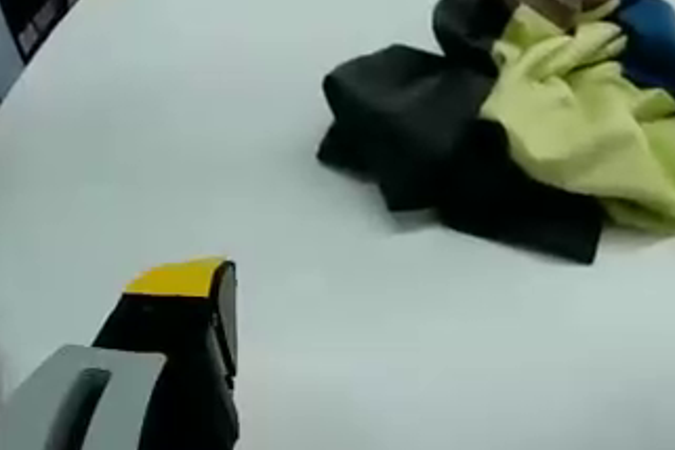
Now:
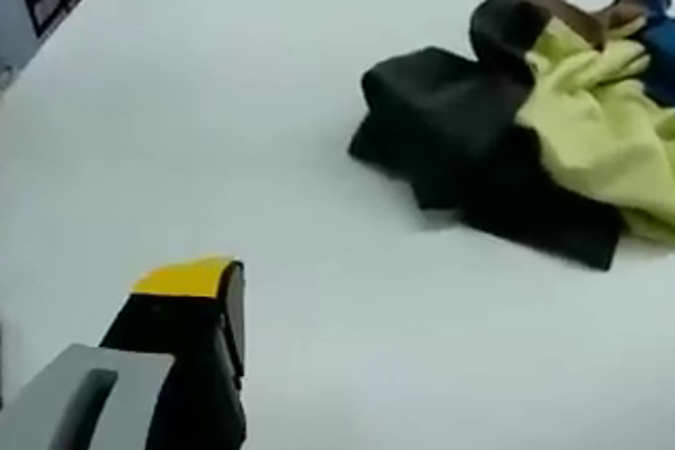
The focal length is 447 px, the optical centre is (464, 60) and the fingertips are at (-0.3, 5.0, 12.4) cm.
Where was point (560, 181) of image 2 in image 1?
[532, 174]
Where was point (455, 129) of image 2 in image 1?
[419, 127]
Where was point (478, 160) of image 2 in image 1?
[443, 158]
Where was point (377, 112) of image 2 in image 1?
[341, 115]
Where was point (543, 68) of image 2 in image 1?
[512, 57]
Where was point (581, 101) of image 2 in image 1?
[553, 89]
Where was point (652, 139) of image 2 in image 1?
[630, 124]
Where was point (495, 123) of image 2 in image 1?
[458, 118]
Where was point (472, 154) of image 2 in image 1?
[438, 152]
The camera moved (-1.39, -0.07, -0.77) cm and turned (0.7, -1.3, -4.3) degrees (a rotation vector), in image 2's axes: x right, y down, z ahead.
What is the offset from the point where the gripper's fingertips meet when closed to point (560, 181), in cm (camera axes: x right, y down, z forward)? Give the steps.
Match in image 1: (532, 174)
Lens distortion: too large to triangulate
Depth ~ 20.8 cm
Right of the camera ~ 4.7 cm
Down from the camera ~ 5.9 cm
Offset = (right, down, depth) - fingertips = (4.7, 5.9, 20.8) - (-0.3, 5.0, 12.4) = (5.0, 0.9, 8.4) cm
Between the fingers? no
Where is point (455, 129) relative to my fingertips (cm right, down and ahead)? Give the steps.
Match in image 1: (419, 127)
Lens distortion: small
With the camera's turn undone = (419, 127) rotated by (-0.7, 1.3, 4.3) degrees = (424, 129)
Parallax in x = 424 - 455 = -31 px
Pixels from centre = 424 - 464 = -40 px
Depth = (focal length * move right - pixels from centre * move ahead) / parallax = (447 * (-1.39) - (-40) * (-0.77)) / (-31) = (-621.33 - 30.8) / (-31) = -652.13 / (-31) = 21.0 cm
Right of the camera = (x - centre x) * depth / focal length = (455 - 464) * 21.0 / 447 = -0.4 cm
Down from the camera = (y - centre y) * depth / focal length = (129 - 60) * 21.0 / 447 = 3.2 cm
Offset = (right, down, depth) - fingertips = (-0.4, 3.2, 21.0) - (-0.3, 5.0, 12.4) = (-0.1, -1.8, 8.6) cm
Between the fingers? no
